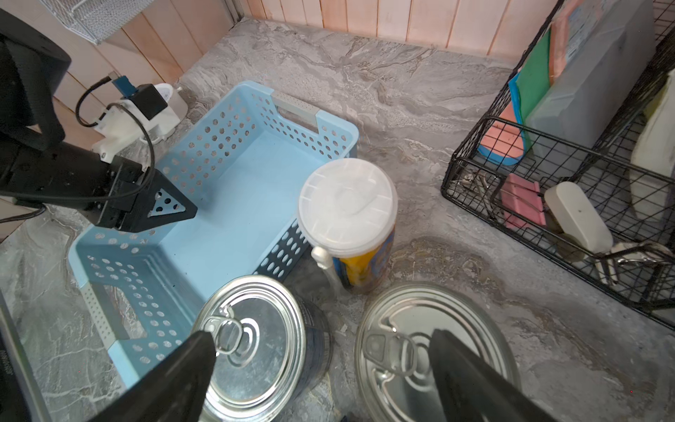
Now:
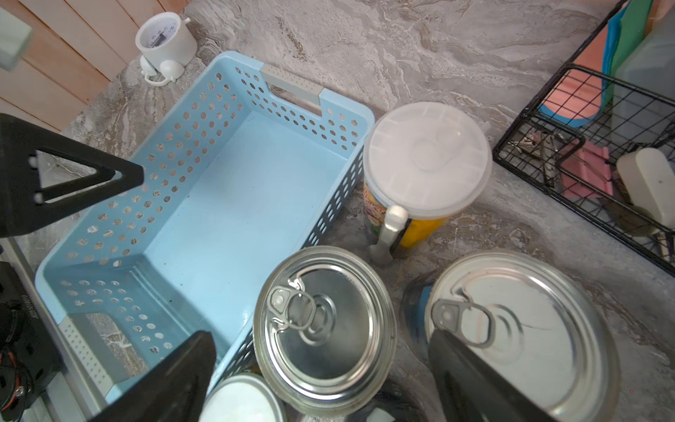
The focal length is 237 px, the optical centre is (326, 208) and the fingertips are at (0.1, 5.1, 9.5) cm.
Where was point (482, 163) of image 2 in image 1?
[388, 207]
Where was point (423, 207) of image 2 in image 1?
[340, 247]
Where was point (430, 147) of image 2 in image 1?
[349, 195]
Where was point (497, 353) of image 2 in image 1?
[418, 381]
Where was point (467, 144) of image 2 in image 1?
[378, 191]
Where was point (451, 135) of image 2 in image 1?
[367, 184]
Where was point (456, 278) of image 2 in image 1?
[384, 309]
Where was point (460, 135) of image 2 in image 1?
[375, 183]
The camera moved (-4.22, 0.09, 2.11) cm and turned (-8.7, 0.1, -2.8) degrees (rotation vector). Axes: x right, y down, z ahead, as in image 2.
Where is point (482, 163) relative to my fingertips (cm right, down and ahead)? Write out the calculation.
In image 1: (388, 207)
Lens distortion: small
Corrected for the turn = (388, 207) rotated by (8.7, -0.1, 2.8) degrees = (389, 174)
Parallax in x = 389 − 482 = -93 px
Pixels from centre = 389 − 326 = 63 px
Depth = (focal length × move right − pixels from centre × move ahead) ÷ parallax = (237 × (-4.22) − 63 × 2.11) ÷ (-93) = (-1000.14 − 132.93) ÷ (-93) = -1133.07 ÷ (-93) = 12.2 cm
Right of the camera = (x − centre x) × depth ÷ focal length = (482 − 326) × 12.2 ÷ 237 = 8.0 cm
Down from the camera = (y − centre y) × depth ÷ focal length = (163 − 208) × 12.2 ÷ 237 = -2.3 cm
Offset = (right, down, depth) − fingertips = (8.0, -2.3, 12.2) − (0.1, 5.1, 9.5) = (7.9, -7.4, 2.7) cm
Is that point where the fingertips would close? no
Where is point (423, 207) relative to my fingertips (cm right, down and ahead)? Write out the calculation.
In image 1: (340, 247)
Lens distortion: small
Corrected for the turn = (340, 247) rotated by (8.7, -0.1, 2.8) degrees = (338, 211)
Parallax in x = 338 − 423 = -85 px
Pixels from centre = 338 − 326 = 12 px
Depth = (focal length × move right − pixels from centre × move ahead) ÷ parallax = (237 × (-4.22) − 12 × 2.11) ÷ (-85) = (-1000.14 − 25.32) ÷ (-85) = -1025.46 ÷ (-85) = 12.1 cm
Right of the camera = (x − centre x) × depth ÷ focal length = (423 − 326) × 12.1 ÷ 237 = 5.0 cm
Down from the camera = (y − centre y) × depth ÷ focal length = (207 − 208) × 12.1 ÷ 237 = -0.1 cm
Offset = (right, down, depth) − fingertips = (5.0, -0.1, 12.1) − (0.1, 5.1, 9.5) = (4.9, -5.2, 2.6) cm
Is that point where the fingertips would close? no
